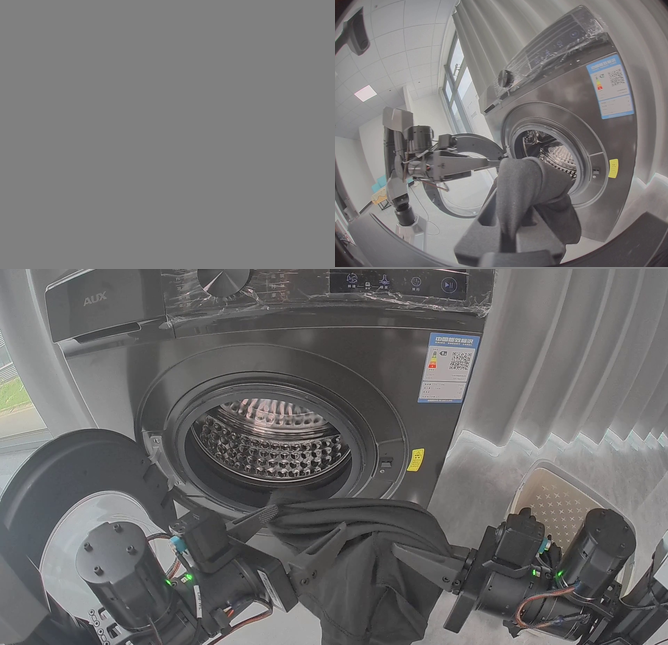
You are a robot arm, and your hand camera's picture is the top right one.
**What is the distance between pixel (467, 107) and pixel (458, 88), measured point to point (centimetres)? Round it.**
Approximately 63 centimetres

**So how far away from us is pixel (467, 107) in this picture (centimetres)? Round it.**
Approximately 246 centimetres

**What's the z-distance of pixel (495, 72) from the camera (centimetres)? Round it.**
Approximately 88 centimetres

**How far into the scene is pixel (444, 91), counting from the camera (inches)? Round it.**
Approximately 137 inches

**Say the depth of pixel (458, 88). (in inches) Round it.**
Approximately 99 inches

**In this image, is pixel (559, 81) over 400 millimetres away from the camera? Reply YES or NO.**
NO

